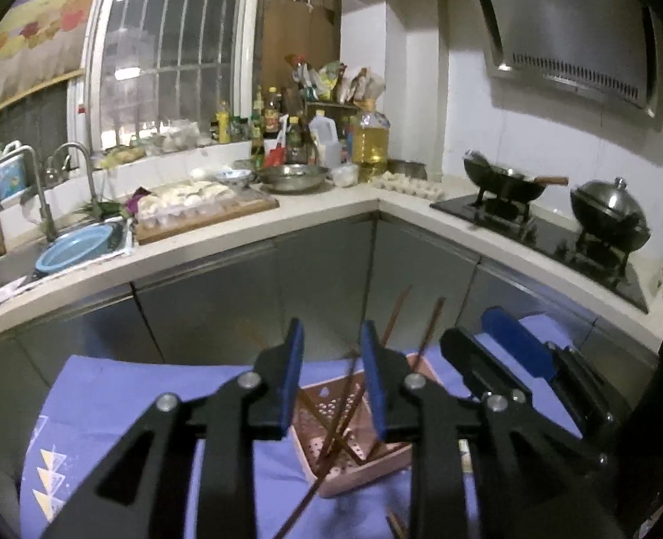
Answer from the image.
Which would the camera see as farther away: the spot at pixel (327,200) or the spot at pixel (169,386)?
The spot at pixel (327,200).

What depth would a depth sensor at the camera report for the spot at pixel (317,71), in mm?
980 millimeters.

Camera-to-spot at pixel (162,75) range, in mm?
805 millimeters.

In this image, which is closer: the spot at pixel (433,123) or the spot at pixel (166,156)?
The spot at pixel (166,156).

distance camera the spot at pixel (355,58)
[mm]
1011 millimeters.

The spot at pixel (327,200) from the spot at pixel (162,75), distance, in mm?
976 millimeters.

